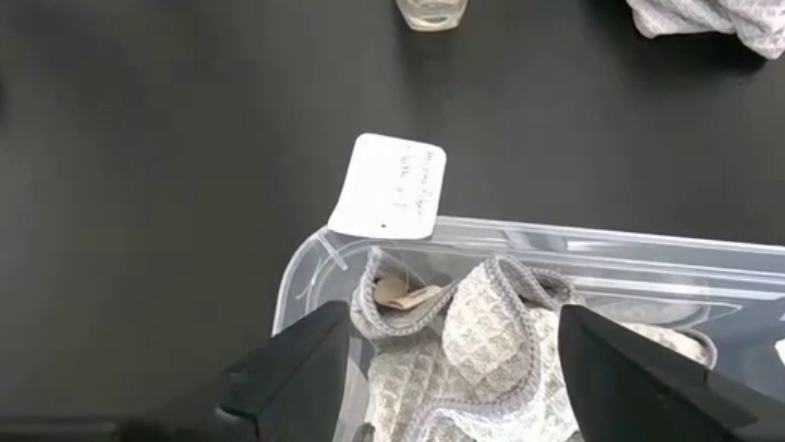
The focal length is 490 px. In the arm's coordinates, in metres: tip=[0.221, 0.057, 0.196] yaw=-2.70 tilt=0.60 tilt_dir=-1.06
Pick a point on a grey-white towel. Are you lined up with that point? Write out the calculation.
Grey-white towel: at (472, 361)
Going straight down, the gripper lands at: (455, 329)
Error right in the picture ≈ 0.004 m
Error up in the picture ≈ -0.010 m
Picture right, in the arm's axes = (cos(yaw), sin(yaw)) = (cos(-2.70), sin(-2.70)) = (-0.904, -0.427)
Picture up, in the arm's axes = (-sin(yaw), cos(yaw)) = (0.427, -0.904)
Move = error right × picture right + error up × picture up = 0.004 × (-0.904, -0.427) + (-0.010) × (0.427, -0.904) = (-0.008, 0.007) m
New position = tip + move = (0.221, 0.057) + (-0.008, 0.007) = (0.213, 0.064) m
Distance to move = √((-0.008)² + 0.007²) = 0.011 m
Lined up (within 0.02 m)? 0.011 < 0.02, so yes
